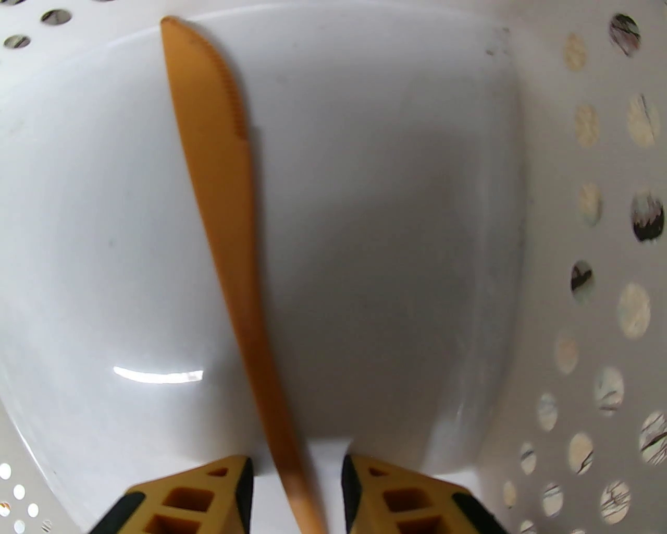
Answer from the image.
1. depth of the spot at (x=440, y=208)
~7.0 cm
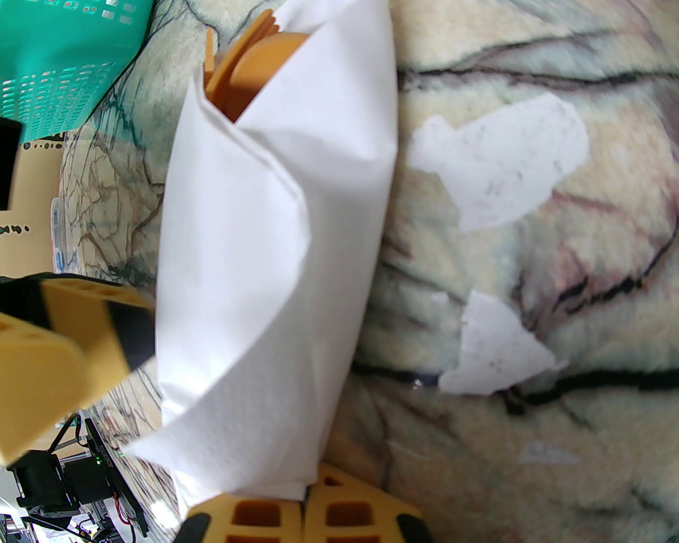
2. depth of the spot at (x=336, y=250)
~6.7 cm
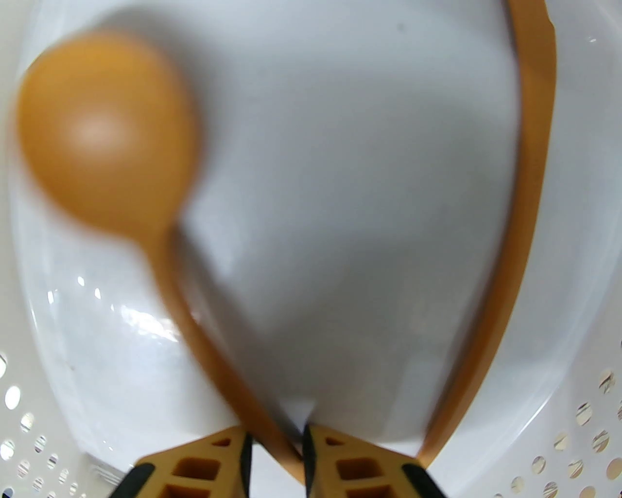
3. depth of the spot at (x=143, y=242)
~6.4 cm
